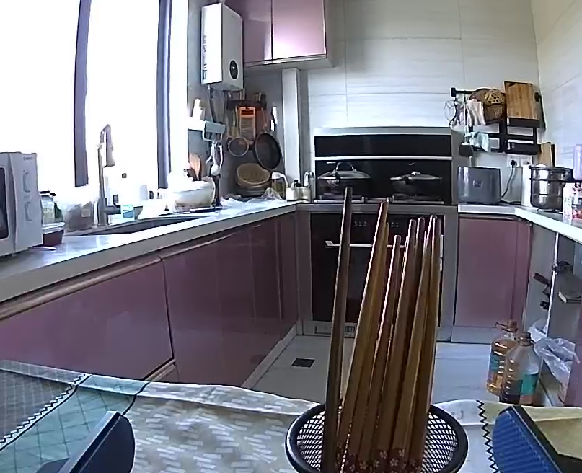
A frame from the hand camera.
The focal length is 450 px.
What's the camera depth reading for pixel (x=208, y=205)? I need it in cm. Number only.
230

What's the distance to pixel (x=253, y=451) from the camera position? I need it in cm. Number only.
33

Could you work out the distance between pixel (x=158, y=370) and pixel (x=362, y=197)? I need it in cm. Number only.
173

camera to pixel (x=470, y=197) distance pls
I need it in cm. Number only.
237

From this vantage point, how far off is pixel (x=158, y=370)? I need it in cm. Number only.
118

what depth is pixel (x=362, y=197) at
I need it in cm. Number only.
259

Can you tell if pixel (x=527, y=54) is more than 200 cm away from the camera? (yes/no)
Yes.

